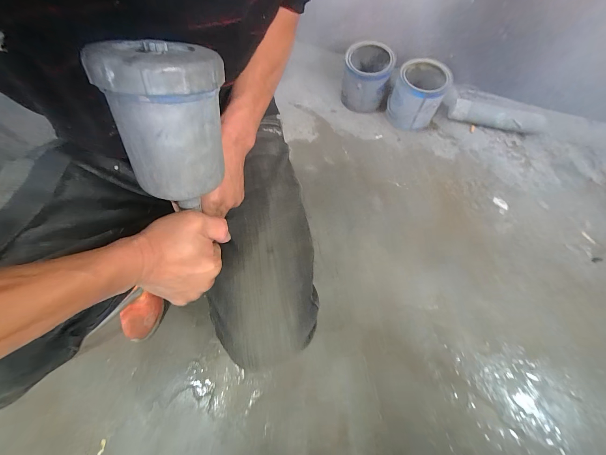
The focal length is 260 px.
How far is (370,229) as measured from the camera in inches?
29.75

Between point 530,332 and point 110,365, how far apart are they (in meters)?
1.03

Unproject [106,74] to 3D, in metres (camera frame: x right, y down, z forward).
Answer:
(-0.133, -0.103, 0.175)

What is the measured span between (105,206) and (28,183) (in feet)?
0.26

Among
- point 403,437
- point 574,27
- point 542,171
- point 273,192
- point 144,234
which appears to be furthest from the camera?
point 542,171

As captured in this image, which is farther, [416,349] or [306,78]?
[306,78]

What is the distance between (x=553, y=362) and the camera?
2.071 ft

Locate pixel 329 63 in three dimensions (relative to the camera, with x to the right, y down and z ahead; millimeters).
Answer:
(98, -602, 956)

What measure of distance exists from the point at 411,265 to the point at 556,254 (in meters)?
0.42

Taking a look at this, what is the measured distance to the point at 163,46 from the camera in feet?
0.67

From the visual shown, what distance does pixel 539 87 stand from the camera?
827 millimetres

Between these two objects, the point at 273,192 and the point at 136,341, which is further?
the point at 136,341

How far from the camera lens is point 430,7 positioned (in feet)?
2.50

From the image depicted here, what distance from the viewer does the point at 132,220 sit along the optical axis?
40.1cm

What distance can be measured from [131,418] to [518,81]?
1.43 meters

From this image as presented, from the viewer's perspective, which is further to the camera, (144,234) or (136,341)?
(136,341)

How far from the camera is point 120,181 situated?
0.39 metres

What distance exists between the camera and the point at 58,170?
336mm

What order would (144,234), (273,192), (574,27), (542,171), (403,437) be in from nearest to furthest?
(144,234), (273,192), (403,437), (574,27), (542,171)

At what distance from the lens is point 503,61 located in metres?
0.81

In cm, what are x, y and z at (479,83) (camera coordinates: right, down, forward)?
(60.3, -49.4, 89.2)

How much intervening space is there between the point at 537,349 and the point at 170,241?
0.85 meters

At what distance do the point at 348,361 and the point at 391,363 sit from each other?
101 millimetres
